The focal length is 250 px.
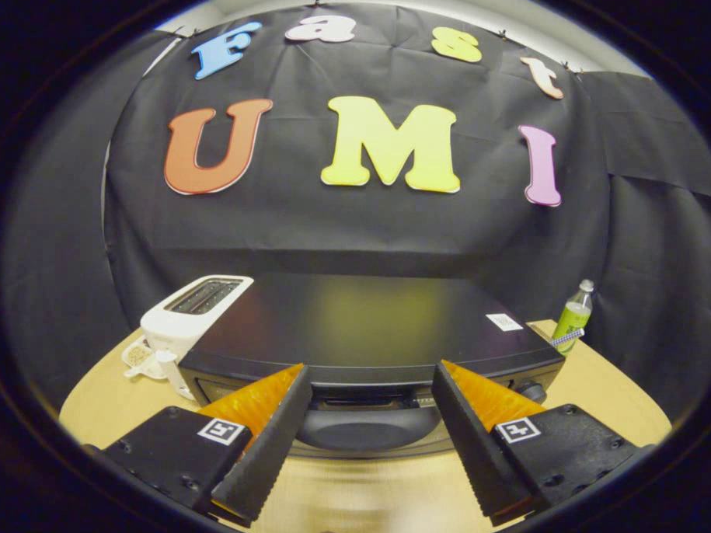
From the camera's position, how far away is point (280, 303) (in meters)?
0.269

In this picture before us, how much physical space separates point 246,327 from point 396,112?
2.188ft

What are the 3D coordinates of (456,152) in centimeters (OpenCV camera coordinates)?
(26.7, -35.7, 57.2)

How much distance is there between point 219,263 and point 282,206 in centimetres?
23.1

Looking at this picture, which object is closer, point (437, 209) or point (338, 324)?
point (338, 324)

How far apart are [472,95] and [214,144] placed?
0.774 metres

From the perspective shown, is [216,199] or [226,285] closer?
[226,285]

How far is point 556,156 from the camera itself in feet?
1.842

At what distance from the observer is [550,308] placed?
69.6 centimetres

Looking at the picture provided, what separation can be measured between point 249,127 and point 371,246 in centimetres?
49.0

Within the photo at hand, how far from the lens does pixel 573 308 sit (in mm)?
337

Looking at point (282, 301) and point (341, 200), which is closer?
point (282, 301)

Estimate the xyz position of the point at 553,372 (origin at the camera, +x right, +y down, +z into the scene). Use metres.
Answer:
(0.185, 0.115, 0.158)

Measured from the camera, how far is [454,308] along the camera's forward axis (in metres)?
0.271

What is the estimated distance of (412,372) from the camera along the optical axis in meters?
0.163

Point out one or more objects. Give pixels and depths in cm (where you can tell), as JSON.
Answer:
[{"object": "small green bottle", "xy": [573, 315], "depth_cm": 33.3}, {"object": "knob", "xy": [531, 390], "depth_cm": 15.6}, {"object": "black toaster oven", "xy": [366, 322], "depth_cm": 23.8}, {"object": "round wooden table", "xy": [599, 376]}, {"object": "white slot toaster", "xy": [195, 318], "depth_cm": 26.8}, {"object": "small white sticker", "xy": [504, 322], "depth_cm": 23.1}]

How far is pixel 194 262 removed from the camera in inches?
22.13

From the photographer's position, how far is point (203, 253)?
56.1cm
